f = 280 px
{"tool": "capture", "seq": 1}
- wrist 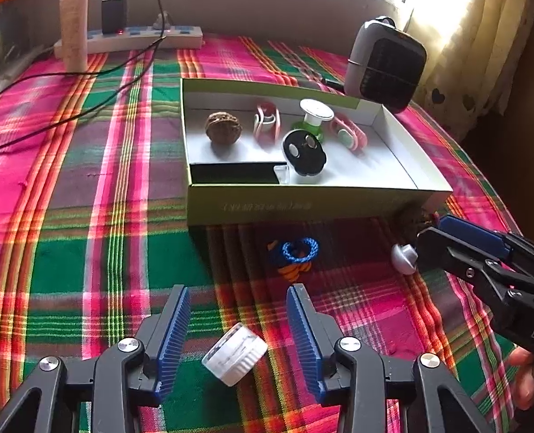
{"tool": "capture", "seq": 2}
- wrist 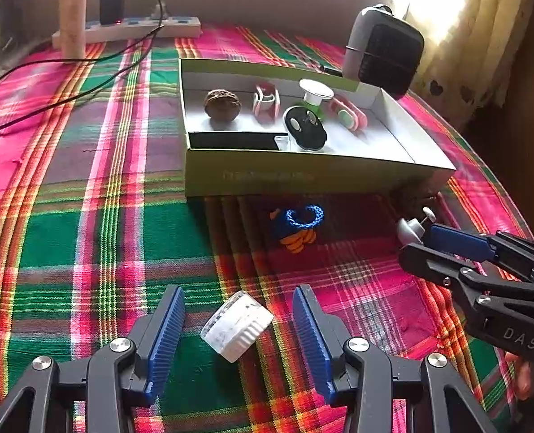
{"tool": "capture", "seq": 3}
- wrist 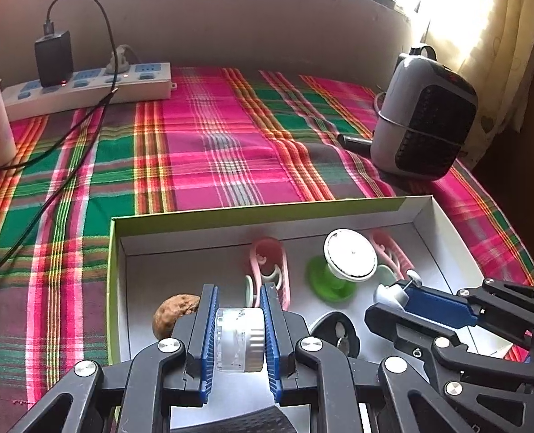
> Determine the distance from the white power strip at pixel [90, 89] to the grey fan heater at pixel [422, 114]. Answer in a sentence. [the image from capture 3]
The Euclidean distance from the white power strip at pixel [90, 89] to the grey fan heater at pixel [422, 114] measures 351 mm.
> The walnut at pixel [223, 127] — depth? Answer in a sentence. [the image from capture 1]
The walnut at pixel [223, 127] appears at a camera distance of 210 mm.
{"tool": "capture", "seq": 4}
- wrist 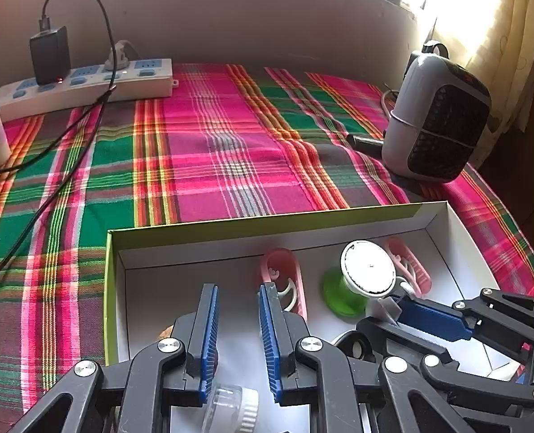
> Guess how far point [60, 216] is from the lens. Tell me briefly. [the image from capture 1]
Along the camera's viewing axis, point [60, 216] is 146 mm out.
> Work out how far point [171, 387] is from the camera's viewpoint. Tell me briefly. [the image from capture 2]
Point [171, 387] is at a depth of 97 mm.
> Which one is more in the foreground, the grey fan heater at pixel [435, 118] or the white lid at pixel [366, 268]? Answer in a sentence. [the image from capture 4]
Comparing the grey fan heater at pixel [435, 118] with the white lid at pixel [366, 268], the nearer to the camera is the white lid.
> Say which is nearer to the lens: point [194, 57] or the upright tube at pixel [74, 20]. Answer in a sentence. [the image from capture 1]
Of the upright tube at pixel [74, 20] and point [194, 57], the one nearer the lens is the upright tube at pixel [74, 20].
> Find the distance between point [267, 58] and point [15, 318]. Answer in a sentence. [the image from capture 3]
In the real scene, point [267, 58] and point [15, 318] are separated by 526 mm, point to point.
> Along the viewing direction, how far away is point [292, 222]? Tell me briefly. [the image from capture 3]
Point [292, 222] is at a depth of 173 mm.
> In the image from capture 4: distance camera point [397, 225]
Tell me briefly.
In camera coordinates, point [397, 225] has a depth of 194 mm.
